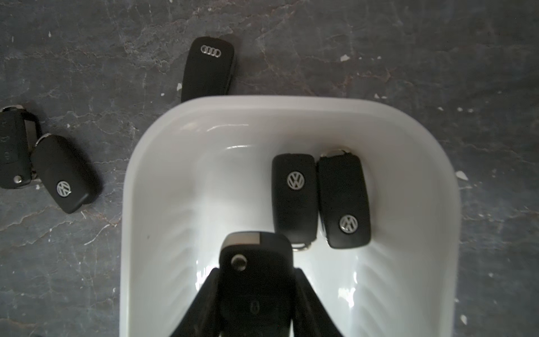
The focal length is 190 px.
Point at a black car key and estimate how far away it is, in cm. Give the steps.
Position in the image: (345, 214)
Opposite edges: (319, 203), (368, 198)
Apparent size = √((368 − 319)² + (203 − 198)²) = 49 px
Real size ≈ 3.3 cm
Depth = focal length × real size / apparent size = 190 × 3.3 / 49 = 12.8 cm
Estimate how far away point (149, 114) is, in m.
0.165
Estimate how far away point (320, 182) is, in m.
0.133
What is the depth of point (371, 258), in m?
0.142
